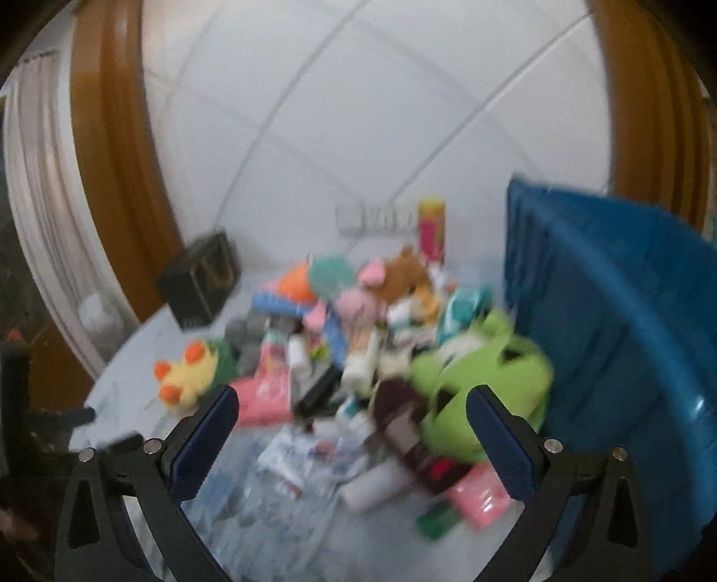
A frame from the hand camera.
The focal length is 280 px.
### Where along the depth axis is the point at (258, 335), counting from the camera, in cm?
49.9cm

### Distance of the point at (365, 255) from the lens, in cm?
82.5cm

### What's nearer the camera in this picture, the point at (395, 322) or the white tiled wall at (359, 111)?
the point at (395, 322)

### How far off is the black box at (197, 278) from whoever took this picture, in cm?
60.7cm

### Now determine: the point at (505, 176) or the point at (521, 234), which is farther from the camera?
the point at (505, 176)

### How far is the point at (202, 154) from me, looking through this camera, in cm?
70.3cm

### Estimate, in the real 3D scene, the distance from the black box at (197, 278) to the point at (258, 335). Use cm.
26.6cm

